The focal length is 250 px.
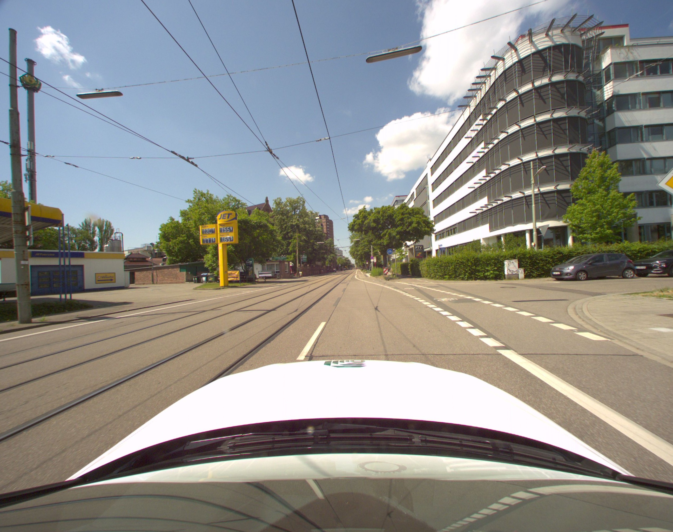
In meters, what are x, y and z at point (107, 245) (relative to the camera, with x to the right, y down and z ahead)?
(-73.64, -5.78, 79.27)

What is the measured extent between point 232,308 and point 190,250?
129ft

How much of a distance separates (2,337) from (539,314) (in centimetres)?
1581

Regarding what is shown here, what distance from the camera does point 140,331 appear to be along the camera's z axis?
7.33 metres

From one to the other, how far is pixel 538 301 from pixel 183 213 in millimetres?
56577

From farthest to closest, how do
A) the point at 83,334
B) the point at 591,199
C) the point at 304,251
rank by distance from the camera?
the point at 304,251 > the point at 591,199 > the point at 83,334

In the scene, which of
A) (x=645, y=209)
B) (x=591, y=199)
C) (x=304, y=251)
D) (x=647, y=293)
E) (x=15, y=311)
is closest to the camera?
(x=647, y=293)

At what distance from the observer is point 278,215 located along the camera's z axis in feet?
226

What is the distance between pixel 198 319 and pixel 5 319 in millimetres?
9126

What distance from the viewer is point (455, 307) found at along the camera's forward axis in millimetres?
8433

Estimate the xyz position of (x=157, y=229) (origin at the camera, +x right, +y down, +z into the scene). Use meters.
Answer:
(-33.16, -6.22, 45.41)

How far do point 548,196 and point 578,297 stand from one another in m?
17.4

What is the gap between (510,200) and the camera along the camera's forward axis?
24.3 metres

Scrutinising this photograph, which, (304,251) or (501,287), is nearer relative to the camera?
(501,287)

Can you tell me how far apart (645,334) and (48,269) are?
4196 centimetres

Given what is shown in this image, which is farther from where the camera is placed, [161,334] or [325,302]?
[325,302]

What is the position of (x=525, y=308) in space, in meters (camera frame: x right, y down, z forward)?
(5.62, 1.32, 7.69)

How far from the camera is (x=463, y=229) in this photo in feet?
115

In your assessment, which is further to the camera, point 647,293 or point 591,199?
point 591,199

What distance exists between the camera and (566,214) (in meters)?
20.4

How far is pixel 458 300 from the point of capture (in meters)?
9.79

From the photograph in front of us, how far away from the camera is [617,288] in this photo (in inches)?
414

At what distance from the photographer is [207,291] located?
78.9 ft
